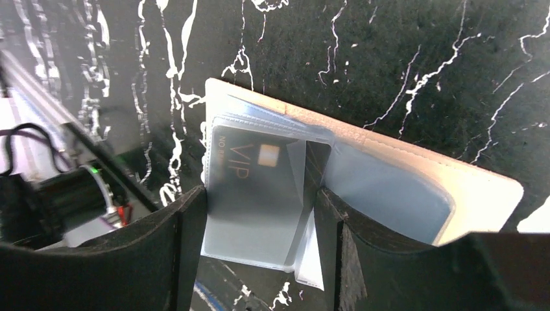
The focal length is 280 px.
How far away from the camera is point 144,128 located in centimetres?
24.3

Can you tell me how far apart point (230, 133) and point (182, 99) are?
0.090 metres

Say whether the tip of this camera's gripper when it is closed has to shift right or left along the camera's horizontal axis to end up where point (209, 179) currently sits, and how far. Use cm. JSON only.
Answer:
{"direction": "left", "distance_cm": 2.4}

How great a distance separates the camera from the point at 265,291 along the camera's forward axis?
8.77 inches

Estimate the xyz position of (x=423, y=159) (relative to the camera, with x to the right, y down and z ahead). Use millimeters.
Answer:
(60, 1, 113)

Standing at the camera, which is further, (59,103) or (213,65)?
(59,103)

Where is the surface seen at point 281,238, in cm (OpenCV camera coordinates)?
(0.3, 4.5, 15.7)

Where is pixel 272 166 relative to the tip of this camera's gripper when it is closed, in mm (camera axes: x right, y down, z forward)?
(7, -14, -16)

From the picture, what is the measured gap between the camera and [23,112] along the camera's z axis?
0.466 meters

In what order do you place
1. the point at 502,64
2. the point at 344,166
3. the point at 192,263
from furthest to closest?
the point at 344,166
the point at 192,263
the point at 502,64

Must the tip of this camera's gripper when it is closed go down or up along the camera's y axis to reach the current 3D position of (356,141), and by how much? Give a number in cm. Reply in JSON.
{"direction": "up", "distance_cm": 2.5}

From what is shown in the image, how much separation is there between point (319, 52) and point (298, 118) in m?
0.033

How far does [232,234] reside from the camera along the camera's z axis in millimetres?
155

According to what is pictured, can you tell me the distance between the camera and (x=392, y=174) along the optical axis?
12.4 cm

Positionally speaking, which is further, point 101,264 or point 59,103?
point 59,103

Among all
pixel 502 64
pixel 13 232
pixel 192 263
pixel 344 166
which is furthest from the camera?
pixel 13 232

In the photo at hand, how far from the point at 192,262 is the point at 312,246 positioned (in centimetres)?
7.3

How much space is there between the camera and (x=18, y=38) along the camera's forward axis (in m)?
0.352

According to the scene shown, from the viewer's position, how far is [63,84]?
0.319 metres

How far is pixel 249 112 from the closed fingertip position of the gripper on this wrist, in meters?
0.044

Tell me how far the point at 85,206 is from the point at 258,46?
0.875ft

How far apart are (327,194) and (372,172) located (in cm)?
2.3

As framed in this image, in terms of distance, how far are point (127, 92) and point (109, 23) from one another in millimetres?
54

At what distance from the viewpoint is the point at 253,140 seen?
0.415ft

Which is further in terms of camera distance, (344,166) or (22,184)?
(22,184)

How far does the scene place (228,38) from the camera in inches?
6.05

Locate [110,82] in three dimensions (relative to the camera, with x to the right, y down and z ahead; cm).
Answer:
(-14.8, -6.8, 25.0)
